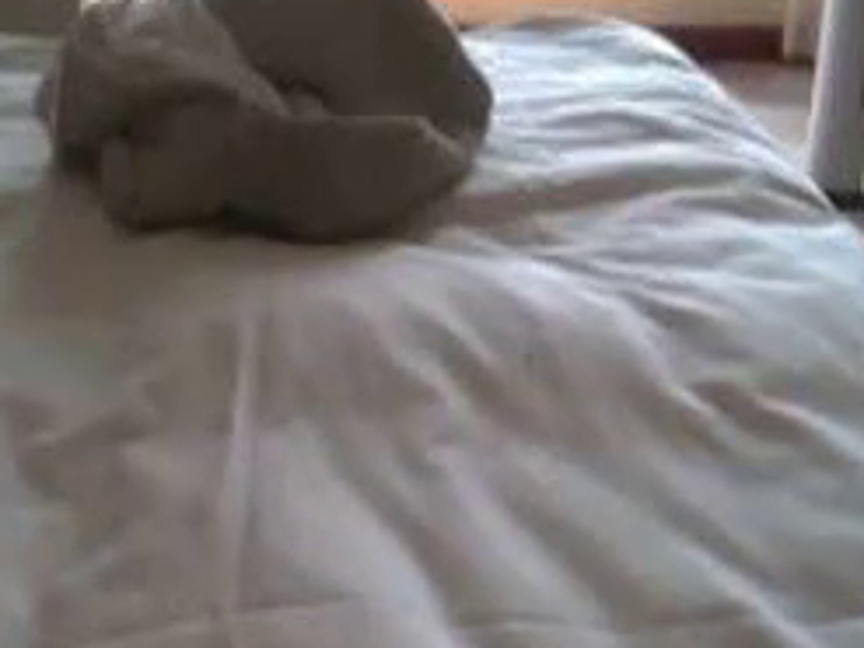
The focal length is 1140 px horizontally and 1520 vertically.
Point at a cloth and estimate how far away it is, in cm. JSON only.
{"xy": [215, 124], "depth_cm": 79.3}
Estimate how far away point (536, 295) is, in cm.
65.0
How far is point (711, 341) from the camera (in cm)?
60.5
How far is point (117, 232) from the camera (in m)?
0.803
